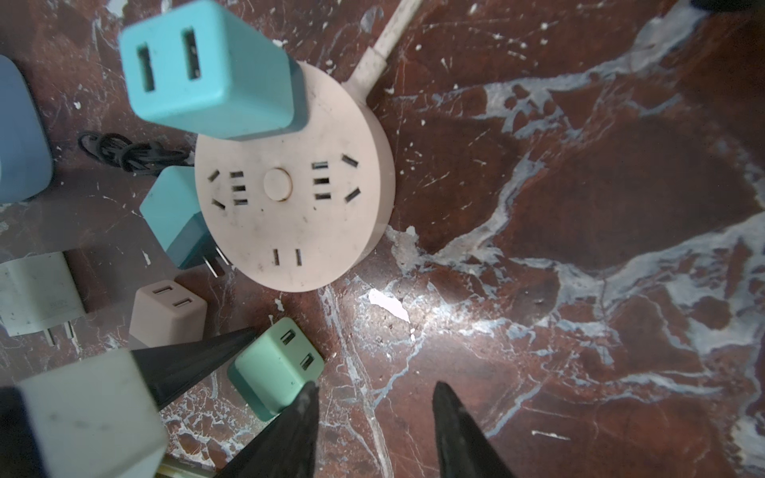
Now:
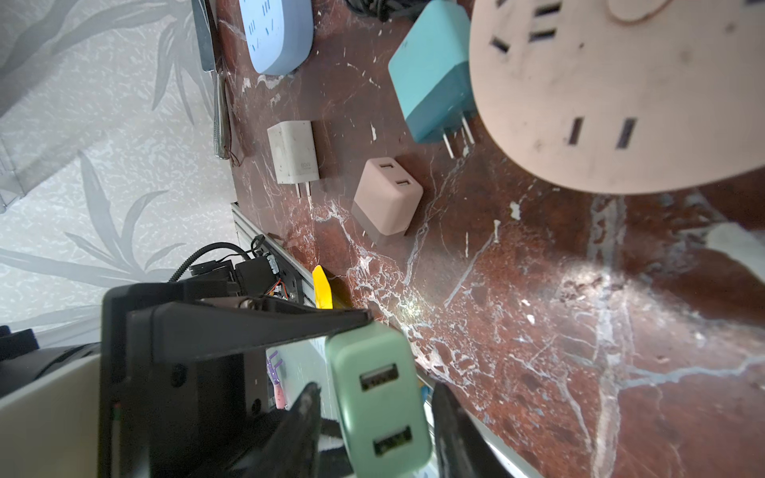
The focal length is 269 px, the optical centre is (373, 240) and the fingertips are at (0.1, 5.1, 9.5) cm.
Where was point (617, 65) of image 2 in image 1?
[281, 222]
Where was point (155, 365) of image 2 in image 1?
out of view
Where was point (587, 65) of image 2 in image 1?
[268, 221]
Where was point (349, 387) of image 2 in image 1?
out of view
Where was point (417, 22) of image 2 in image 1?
[158, 179]
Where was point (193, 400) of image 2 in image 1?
out of view
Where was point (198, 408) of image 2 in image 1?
out of view
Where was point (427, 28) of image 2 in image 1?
[166, 185]
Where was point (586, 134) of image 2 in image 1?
[282, 258]
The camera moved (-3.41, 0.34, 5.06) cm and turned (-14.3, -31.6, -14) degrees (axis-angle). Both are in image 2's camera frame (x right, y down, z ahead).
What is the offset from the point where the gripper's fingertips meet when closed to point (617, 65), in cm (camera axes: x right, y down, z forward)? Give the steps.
Same point in image 1: (281, 222)
Lens distortion: small
With the camera's turn undone = (281, 222) rotated by (14.3, 31.6, 14) degrees = (448, 148)
Shift in x = 448 - 617 = -169 px
Pixels from centre = 448 - 373 = 75 px
Depth = (focal length * move right - pixels from centre * move ahead) / shift = (269 * (-3.41) - 75 * 5.06) / (-169) = (-917.29 - 379.5) / (-169) = -1296.79 / (-169) = 7.7 cm
Right of the camera ≈ 7.0 cm
Down from the camera ≈ -4.7 cm
Offset = (right, down, depth) - fingertips = (7.0, -4.7, 7.7) - (0.1, 5.1, 9.5) = (6.9, -9.8, -1.8) cm
Would closing now pinch that exact spot? no
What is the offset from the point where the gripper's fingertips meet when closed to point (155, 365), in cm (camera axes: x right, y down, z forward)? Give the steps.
Same point in image 1: out of view, so can't triangulate
Estimated depth ≈ 10.0 cm
Right of the camera ≈ -8.1 cm
Down from the camera ≈ 4.3 cm
Offset = (right, down, depth) - fingertips = (-8.1, 4.3, 10.0) - (0.1, 5.1, 9.5) = (-8.2, -0.8, 0.5) cm
Would closing now pinch that exact spot? no
